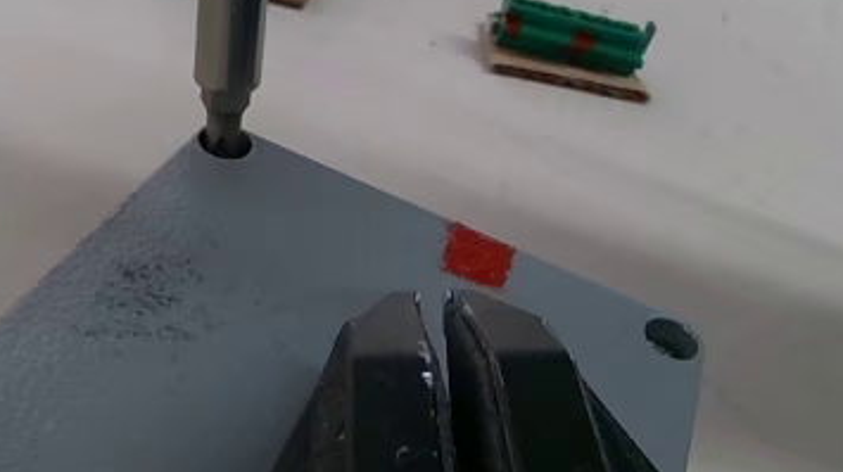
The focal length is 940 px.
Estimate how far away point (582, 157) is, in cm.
25.7
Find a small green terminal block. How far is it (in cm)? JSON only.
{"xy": [556, 34], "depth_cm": 28.2}
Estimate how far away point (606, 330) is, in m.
0.122
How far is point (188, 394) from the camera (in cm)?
10.2
